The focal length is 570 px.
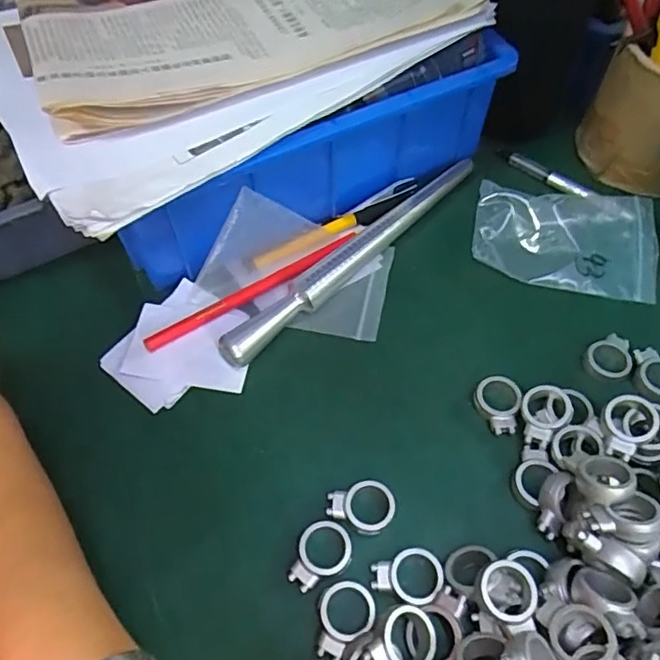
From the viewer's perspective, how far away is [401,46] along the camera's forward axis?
35.3 cm

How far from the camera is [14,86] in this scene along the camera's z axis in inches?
14.91

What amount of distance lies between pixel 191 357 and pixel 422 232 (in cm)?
18.3

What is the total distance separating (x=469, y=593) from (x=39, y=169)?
1.040ft

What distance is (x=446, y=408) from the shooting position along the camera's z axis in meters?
0.329

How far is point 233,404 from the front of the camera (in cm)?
33.6

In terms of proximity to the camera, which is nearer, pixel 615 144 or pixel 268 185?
pixel 268 185

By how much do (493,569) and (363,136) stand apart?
0.847ft

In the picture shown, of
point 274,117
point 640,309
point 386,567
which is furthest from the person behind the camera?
point 640,309

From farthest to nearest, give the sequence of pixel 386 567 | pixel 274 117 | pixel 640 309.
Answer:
pixel 640 309
pixel 274 117
pixel 386 567

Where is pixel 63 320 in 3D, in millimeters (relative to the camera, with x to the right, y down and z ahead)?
(-176, -6, 372)

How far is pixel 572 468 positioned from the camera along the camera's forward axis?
0.280m

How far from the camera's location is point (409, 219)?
39.7 cm

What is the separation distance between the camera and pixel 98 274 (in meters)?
0.397

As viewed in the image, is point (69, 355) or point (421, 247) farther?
point (421, 247)

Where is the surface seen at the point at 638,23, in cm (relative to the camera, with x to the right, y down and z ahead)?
(19.8, -19.6, 36.2)

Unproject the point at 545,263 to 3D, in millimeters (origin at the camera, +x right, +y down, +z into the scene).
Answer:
(143, -44, 376)

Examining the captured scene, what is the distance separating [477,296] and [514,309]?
25 millimetres

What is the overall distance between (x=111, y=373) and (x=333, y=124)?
0.662 feet

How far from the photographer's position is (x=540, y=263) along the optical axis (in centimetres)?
37.7

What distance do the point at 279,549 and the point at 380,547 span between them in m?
0.051

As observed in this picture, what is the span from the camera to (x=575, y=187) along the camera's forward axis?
0.414 m
